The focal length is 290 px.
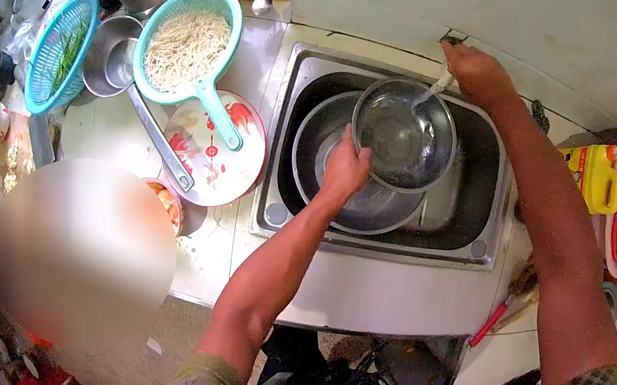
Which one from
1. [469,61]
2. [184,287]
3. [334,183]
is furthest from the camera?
[184,287]

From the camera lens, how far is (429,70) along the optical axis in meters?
0.53

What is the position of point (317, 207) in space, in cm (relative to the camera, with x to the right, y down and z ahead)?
(1.3, 2.2, 42.8)

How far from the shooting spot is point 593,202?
1.200 ft

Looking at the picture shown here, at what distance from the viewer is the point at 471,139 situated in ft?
2.24

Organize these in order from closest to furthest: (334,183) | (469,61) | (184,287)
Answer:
(469,61) → (334,183) → (184,287)

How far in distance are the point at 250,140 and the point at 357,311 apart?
15.72 inches

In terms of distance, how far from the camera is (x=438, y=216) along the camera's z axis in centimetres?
71.0

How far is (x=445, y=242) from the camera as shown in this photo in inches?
28.30

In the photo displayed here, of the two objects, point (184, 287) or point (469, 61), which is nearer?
point (469, 61)

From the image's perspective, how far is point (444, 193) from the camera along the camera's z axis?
2.295 ft

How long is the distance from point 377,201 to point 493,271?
12.56 inches

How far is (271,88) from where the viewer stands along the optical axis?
54.0 centimetres

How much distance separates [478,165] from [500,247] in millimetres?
246

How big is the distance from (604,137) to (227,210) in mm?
1057

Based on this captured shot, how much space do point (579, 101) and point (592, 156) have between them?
15.6cm

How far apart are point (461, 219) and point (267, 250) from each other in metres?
0.57

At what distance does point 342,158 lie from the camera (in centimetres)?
46.7

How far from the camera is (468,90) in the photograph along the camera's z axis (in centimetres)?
35.9

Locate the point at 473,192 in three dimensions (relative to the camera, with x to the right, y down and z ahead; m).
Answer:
(0.441, 0.004, 0.702)

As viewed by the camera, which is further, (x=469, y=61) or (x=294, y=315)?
(x=294, y=315)

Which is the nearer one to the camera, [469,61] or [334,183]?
[469,61]

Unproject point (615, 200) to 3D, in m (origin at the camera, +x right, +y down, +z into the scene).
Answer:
(0.555, 0.027, 0.316)
